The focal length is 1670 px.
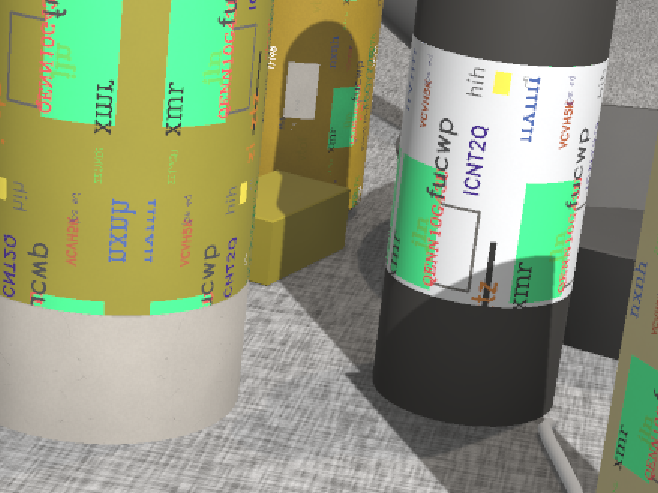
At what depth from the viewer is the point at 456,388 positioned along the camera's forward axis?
0.517m

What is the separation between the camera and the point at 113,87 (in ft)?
1.471

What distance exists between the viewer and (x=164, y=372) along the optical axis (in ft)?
1.578

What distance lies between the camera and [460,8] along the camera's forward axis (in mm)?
486

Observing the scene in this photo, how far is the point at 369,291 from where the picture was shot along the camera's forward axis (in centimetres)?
62.9

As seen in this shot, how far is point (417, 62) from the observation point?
50.5 centimetres

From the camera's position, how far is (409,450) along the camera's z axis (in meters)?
0.499

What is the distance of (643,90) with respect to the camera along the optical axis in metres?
1.025

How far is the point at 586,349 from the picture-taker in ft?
1.940
